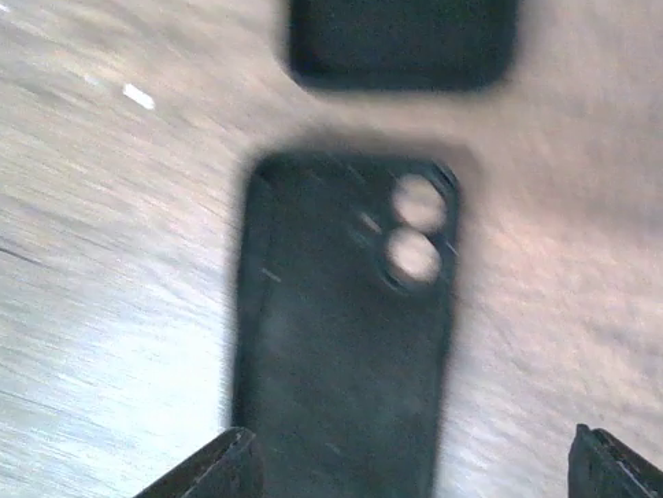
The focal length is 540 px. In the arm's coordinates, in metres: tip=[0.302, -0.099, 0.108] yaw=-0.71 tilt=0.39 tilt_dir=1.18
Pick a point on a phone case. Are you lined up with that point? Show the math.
Phone case: at (388, 13)
Going straight down, the gripper lands at: (451, 351)
Gap right in the picture ≈ -0.020 m
Gap up in the picture ≈ 0.111 m
Picture right, in the arm's axes = (cos(yaw), sin(yaw)) = (cos(-0.71), sin(-0.71)) = (0.758, -0.652)
Picture up, in the arm's axes = (-sin(yaw), cos(yaw)) = (0.652, 0.758)
Move = gap right · picture right + gap up · picture up = -0.020 · (0.758, -0.652) + 0.111 · (0.652, 0.758) = (0.057, 0.097) m
Target = tip + move = (0.302, -0.099) + (0.057, 0.097) = (0.359, -0.002) m
Length of the move = √(0.057² + 0.097²) = 0.113 m
Lined up (within 0.02 m)? 0.113 ≥ 0.02, so no
